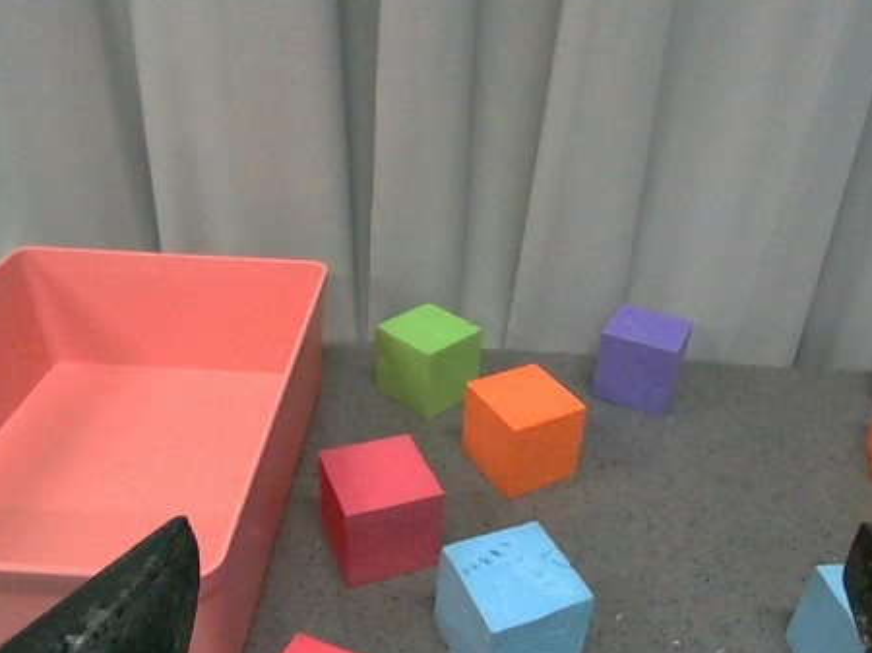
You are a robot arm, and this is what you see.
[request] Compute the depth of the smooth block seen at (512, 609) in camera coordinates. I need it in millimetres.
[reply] Approximately 378 millimeters
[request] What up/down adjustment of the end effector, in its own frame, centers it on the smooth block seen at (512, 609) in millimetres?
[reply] 208 millimeters down
